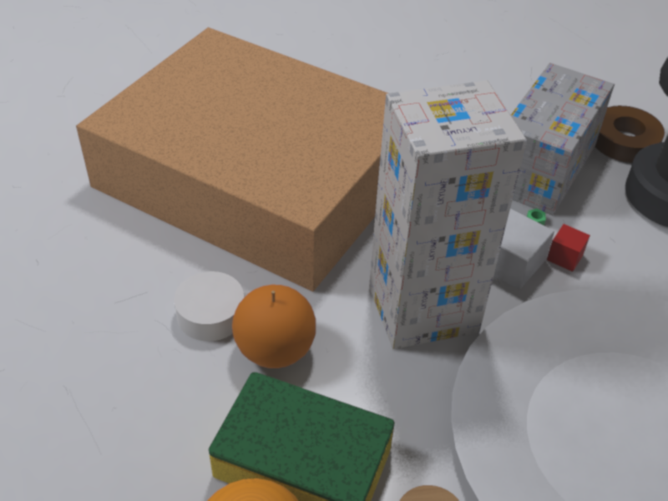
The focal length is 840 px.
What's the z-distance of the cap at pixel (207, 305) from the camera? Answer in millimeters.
approx. 662 millimeters
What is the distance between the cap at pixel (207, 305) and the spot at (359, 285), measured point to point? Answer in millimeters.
approx. 132 millimeters
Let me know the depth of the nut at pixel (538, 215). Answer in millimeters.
approx. 771 millimeters
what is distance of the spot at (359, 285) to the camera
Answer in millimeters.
approx. 710 millimeters
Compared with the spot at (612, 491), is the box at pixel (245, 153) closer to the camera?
nope
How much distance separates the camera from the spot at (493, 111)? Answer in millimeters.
approx. 554 millimeters
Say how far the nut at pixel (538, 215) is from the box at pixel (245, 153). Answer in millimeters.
approx. 275 millimeters
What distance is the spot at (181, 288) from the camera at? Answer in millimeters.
approx. 673 millimeters
